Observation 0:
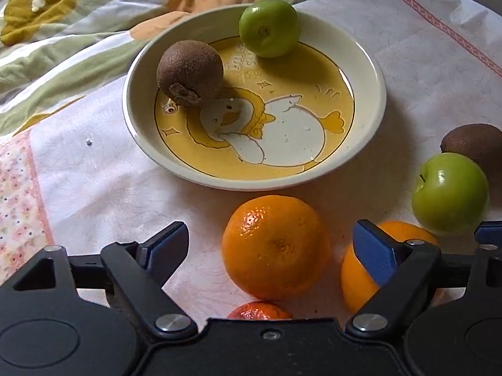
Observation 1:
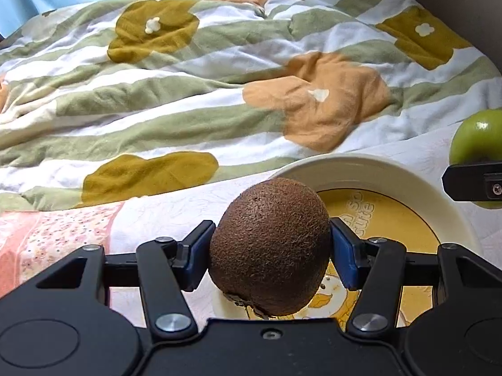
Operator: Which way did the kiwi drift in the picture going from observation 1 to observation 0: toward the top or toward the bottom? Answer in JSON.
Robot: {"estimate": "toward the top"}
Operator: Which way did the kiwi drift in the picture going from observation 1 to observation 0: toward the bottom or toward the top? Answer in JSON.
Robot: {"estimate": "toward the top"}
